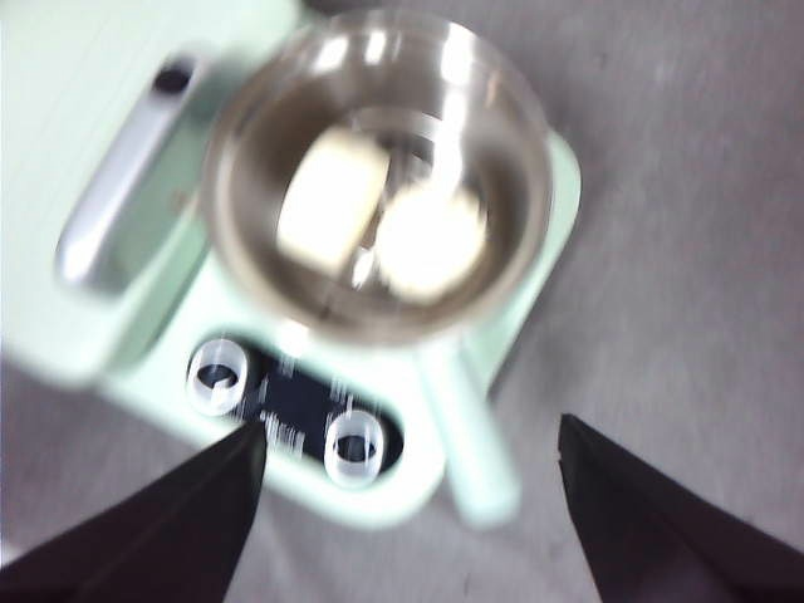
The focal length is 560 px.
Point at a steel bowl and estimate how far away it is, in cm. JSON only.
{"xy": [251, 170], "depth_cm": 25.1}
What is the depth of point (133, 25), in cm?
30.1
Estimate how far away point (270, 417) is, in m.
0.323
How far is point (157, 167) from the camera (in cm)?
27.4
